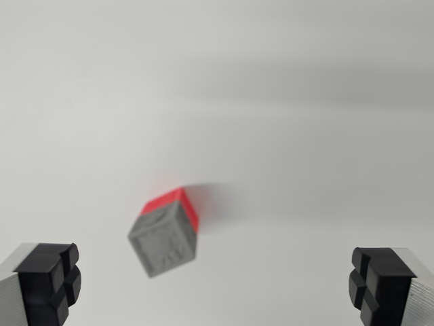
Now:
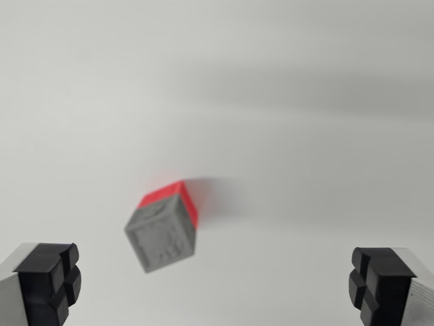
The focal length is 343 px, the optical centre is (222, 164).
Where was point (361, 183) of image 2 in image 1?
[357, 184]
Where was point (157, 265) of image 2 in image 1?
[160, 270]
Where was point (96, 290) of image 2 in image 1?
[102, 296]
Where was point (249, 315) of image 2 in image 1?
[251, 316]
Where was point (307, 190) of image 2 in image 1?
[304, 192]
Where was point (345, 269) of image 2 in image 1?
[345, 268]
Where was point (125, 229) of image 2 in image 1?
[128, 236]
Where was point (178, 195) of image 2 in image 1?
[178, 202]
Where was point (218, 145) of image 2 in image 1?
[216, 151]
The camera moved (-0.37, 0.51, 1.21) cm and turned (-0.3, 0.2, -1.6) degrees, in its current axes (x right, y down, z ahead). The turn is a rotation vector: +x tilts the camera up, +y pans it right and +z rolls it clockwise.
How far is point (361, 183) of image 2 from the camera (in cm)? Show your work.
Match in image 1: (357, 184)
Lens distortion: small
Without the rotation = (357, 184) rotated by (0.3, -0.2, 1.6) degrees = (355, 186)
Parallax in x = 355 - 361 = -6 px, too small to triangulate
Depth: about 44.7 cm
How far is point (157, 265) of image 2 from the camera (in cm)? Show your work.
Match in image 1: (160, 270)
Lens distortion: small
Without the rotation = (160, 270) rotated by (0.3, -0.2, 1.6) degrees = (156, 266)
Parallax in x = 156 - 157 = -1 px, too small to triangulate
Depth: about 35.2 cm
